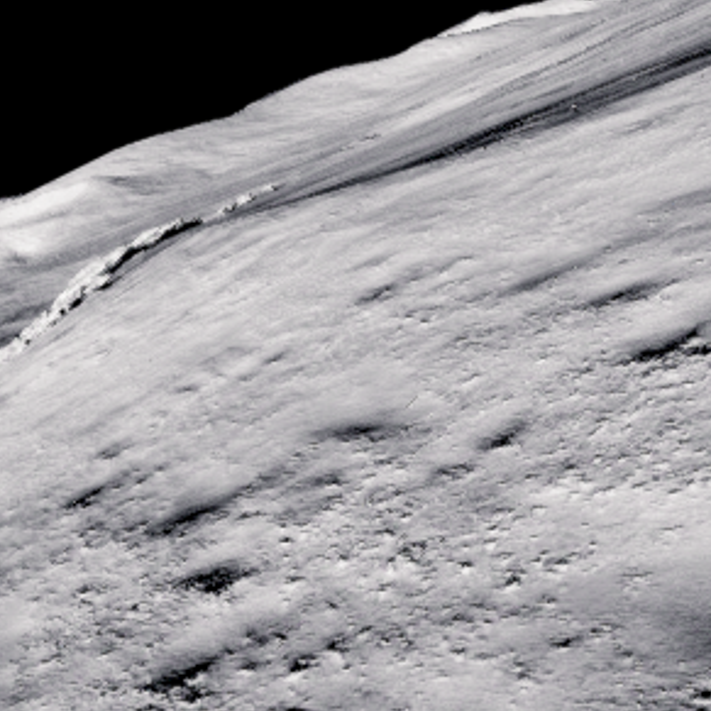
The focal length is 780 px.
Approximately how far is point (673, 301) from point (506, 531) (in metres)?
2.75

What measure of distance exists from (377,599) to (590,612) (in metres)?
1.26

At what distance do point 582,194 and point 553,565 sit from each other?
20.5 ft

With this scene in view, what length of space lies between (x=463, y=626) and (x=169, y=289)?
11516mm

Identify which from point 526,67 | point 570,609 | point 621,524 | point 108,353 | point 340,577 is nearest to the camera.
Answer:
point 570,609

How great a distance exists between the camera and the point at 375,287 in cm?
998

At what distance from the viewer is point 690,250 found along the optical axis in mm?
7584

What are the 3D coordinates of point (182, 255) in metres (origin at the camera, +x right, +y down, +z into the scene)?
(-3.64, -2.02, 16.21)

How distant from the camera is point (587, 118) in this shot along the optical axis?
12678mm

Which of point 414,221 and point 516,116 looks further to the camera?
point 516,116

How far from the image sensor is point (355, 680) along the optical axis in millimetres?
4158

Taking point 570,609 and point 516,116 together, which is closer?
point 570,609

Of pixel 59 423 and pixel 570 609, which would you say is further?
pixel 59 423

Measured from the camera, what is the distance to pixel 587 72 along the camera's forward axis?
2323 cm

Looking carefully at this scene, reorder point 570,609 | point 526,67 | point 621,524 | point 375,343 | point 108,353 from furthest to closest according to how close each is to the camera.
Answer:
point 526,67 > point 108,353 > point 375,343 > point 621,524 > point 570,609

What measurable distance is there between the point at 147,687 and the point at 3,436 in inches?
355

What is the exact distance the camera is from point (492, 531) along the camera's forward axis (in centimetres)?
503

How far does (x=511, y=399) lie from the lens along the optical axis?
640 centimetres

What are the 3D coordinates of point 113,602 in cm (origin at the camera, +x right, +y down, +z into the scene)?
(-196, 201, 594)

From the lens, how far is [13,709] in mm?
4981

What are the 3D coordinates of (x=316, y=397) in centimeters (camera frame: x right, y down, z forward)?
(-43, 45, 801)

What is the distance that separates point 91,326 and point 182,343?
15.6 ft

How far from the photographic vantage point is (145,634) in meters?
5.36
